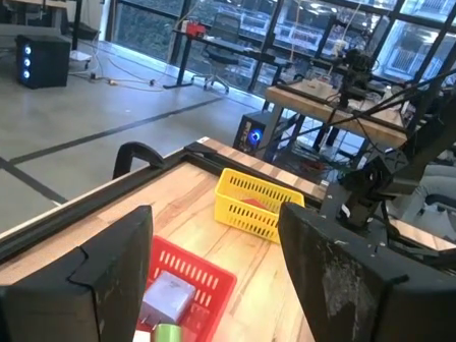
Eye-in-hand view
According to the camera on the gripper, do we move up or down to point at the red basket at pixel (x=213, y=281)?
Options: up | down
down
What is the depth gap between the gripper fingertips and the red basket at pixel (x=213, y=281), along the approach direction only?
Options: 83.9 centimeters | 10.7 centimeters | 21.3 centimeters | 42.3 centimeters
21.3 centimeters
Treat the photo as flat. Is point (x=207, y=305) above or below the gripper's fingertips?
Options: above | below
below
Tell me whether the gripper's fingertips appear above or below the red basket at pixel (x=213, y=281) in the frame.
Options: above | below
above
